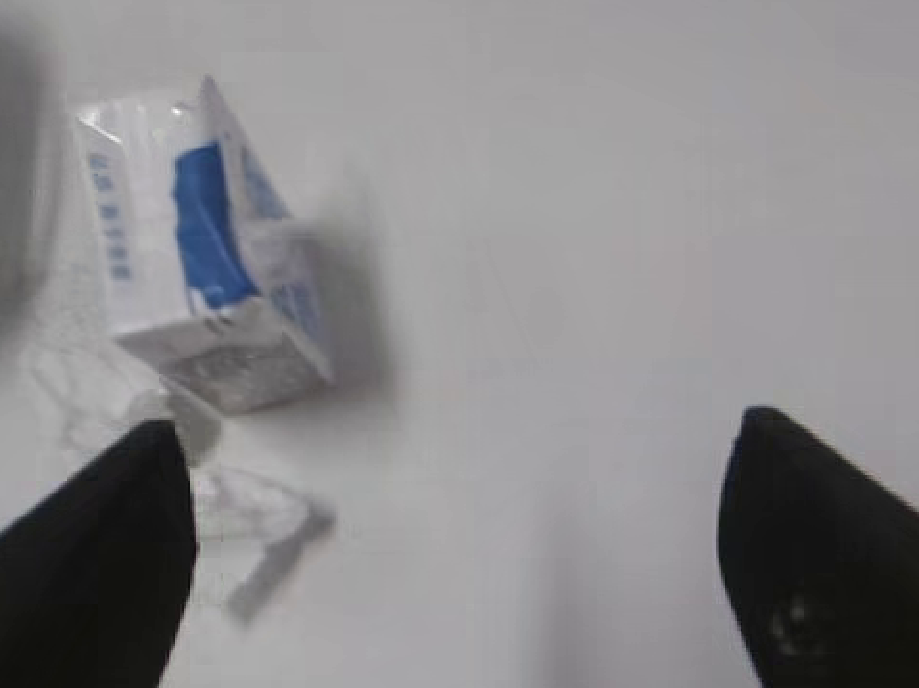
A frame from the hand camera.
The distance separating the milk @ [200, 244] from the fingertips is 12.4 cm.
